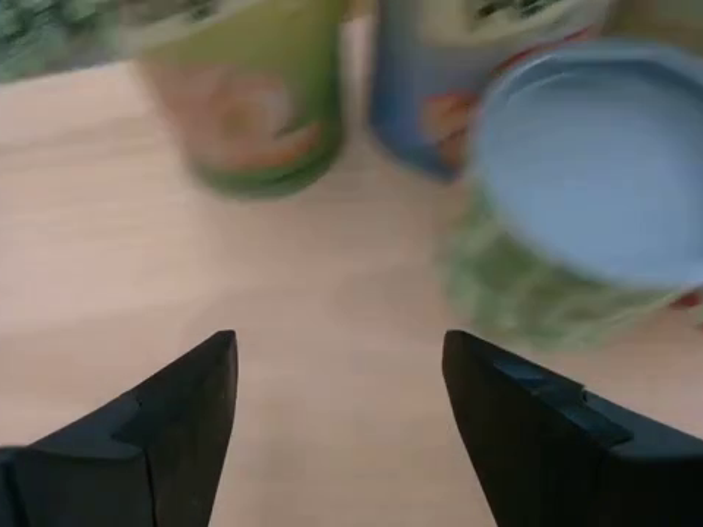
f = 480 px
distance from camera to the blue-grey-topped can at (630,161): 12.0 cm
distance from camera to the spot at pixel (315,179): 17.5 cm
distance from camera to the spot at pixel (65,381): 14.7 cm
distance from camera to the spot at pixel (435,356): 15.2 cm
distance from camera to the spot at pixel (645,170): 11.9 cm
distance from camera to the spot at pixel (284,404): 14.5 cm
